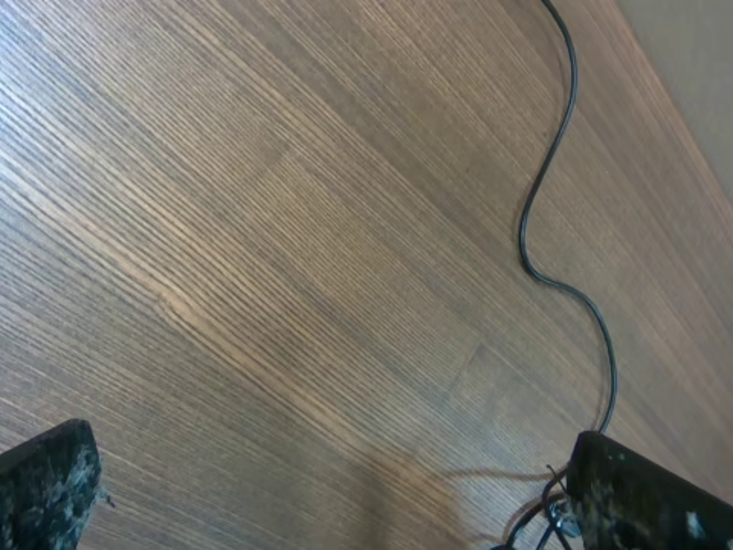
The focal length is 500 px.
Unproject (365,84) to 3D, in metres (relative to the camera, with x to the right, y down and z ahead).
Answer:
(-0.001, -0.103, 0.268)

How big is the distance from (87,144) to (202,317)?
8.6cm

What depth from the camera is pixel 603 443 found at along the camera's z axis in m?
0.088

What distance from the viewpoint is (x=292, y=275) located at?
24.4cm

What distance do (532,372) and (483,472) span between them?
73mm

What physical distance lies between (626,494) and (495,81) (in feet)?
0.948

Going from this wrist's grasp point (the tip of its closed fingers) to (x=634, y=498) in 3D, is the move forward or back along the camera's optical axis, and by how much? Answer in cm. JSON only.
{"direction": "back", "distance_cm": 1.8}

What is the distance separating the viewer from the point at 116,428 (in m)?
0.201

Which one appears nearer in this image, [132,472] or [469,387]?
[132,472]

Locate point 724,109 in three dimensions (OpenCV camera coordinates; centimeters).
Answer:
(28.4, -13.2, 40.6)

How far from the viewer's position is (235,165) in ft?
0.753

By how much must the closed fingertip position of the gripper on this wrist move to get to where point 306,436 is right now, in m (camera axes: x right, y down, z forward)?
(-0.024, 0.046, 0.151)

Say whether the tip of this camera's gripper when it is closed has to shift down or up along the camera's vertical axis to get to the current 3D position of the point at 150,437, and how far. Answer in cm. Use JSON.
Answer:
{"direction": "down", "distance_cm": 3.6}

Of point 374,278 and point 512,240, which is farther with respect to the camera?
point 512,240

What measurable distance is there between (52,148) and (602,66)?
1.207ft

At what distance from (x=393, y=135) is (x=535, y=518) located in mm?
264

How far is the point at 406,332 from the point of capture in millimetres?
279

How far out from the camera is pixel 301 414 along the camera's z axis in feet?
0.804

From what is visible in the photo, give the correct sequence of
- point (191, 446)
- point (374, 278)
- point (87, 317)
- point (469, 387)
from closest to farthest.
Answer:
1. point (87, 317)
2. point (191, 446)
3. point (374, 278)
4. point (469, 387)

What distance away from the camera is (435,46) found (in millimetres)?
294

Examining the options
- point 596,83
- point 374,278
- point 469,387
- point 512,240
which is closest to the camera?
point 374,278

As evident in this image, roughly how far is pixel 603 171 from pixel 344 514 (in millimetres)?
299

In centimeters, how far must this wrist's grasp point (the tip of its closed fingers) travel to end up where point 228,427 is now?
14.7

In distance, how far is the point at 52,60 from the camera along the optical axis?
190mm

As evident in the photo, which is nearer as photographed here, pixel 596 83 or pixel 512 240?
pixel 512 240

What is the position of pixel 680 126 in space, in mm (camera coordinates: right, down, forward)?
(264, -126, 430)

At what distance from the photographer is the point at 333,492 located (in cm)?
25.4
